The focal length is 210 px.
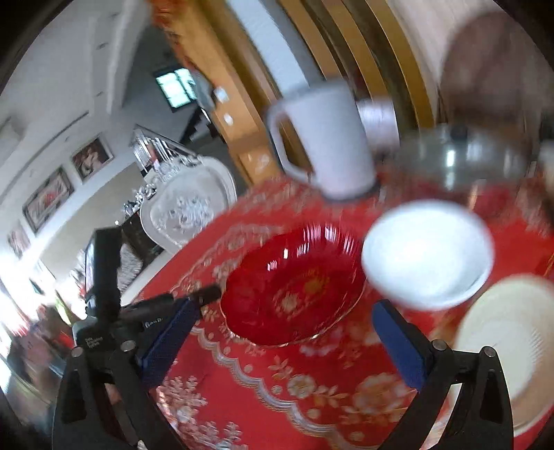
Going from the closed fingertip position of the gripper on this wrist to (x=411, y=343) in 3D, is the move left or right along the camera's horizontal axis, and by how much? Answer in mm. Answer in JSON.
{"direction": "right", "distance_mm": 51}

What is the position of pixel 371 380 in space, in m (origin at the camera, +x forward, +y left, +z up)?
(0.160, -0.086, -0.137)

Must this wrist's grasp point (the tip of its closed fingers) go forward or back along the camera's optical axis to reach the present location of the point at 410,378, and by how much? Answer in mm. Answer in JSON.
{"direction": "back", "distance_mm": 68}

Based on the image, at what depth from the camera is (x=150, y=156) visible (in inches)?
106.19

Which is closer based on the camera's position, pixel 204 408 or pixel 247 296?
pixel 204 408

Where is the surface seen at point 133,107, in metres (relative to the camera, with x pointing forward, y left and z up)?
(3.068, 3.194, 2.808)

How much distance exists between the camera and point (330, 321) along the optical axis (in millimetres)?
230

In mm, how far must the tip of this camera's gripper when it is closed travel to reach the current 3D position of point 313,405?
138

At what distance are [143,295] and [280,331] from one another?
486 mm

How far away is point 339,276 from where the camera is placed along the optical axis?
0.919ft

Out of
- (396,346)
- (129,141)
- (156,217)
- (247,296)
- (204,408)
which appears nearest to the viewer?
(396,346)

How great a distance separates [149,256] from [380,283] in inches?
143.19

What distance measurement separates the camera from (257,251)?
1.111 ft

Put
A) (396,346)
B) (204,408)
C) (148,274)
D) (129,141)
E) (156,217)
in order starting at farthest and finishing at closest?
(129,141) > (148,274) > (156,217) > (204,408) > (396,346)

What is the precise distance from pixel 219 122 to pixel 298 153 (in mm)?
577

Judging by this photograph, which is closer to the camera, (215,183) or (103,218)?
(215,183)

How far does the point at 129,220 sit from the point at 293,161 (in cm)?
290.9

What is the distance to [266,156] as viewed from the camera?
1.198 meters

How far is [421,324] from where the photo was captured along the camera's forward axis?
177 millimetres

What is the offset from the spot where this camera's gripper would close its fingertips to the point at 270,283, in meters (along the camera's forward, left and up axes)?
(0.197, 0.021, -0.034)

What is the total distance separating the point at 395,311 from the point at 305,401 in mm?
155

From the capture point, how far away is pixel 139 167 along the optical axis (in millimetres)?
3393

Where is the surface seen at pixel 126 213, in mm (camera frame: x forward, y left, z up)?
(3060, 2809, 456)

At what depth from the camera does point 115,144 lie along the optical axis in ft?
9.732

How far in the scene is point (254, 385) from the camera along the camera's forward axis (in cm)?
20.4

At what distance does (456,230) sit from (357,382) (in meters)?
0.209

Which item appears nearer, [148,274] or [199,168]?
[199,168]
